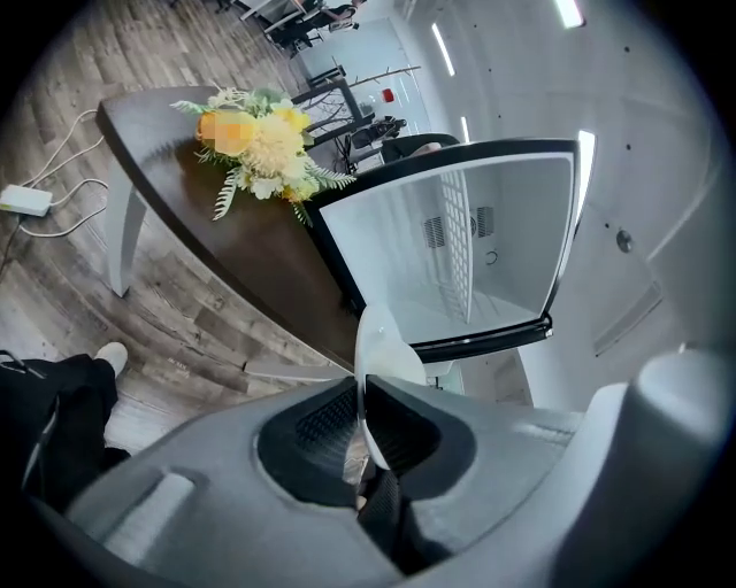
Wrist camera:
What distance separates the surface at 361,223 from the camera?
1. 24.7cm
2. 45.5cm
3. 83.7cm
2
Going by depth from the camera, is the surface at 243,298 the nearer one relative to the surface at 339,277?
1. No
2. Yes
2
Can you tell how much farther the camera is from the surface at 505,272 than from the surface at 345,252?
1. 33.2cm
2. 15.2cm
2
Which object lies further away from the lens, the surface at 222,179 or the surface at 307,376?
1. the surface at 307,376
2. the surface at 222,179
1
